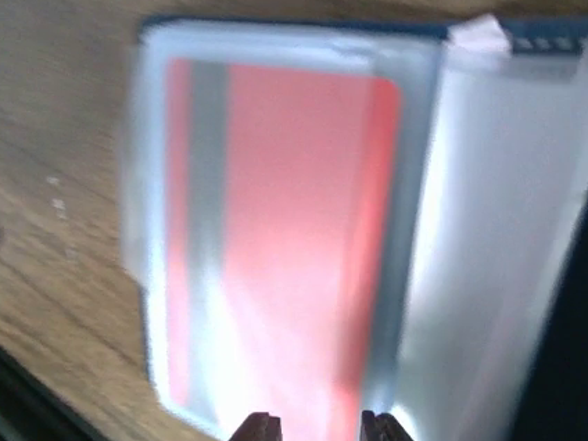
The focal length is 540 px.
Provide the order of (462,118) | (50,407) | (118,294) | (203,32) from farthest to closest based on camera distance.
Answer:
(50,407), (118,294), (203,32), (462,118)

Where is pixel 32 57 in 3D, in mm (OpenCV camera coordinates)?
(-84, -52, 180)

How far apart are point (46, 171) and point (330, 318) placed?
0.131m

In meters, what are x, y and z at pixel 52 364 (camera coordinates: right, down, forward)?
(-0.097, 0.057, 0.215)

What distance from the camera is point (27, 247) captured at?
209 millimetres

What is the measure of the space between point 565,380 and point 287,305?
51 millimetres

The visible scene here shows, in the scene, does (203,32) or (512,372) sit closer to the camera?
(512,372)

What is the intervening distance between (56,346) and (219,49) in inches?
6.06

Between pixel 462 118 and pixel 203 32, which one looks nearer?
pixel 462 118

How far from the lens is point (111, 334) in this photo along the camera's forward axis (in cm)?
18.2

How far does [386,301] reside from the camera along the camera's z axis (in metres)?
0.095

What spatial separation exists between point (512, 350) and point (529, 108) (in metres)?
0.038

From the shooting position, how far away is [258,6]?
11.9 centimetres

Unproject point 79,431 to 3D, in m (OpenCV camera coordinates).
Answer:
(-0.094, 0.092, 0.233)

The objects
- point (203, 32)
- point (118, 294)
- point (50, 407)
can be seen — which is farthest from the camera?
point (50, 407)

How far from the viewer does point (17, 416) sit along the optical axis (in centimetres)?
25.5

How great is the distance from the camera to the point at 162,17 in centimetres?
13.8

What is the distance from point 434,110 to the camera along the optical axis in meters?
0.084

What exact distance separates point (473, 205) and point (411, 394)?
37 millimetres

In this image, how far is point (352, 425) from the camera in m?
0.104

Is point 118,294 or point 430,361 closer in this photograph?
point 430,361

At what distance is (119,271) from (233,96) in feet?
0.294

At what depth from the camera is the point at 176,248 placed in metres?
0.122
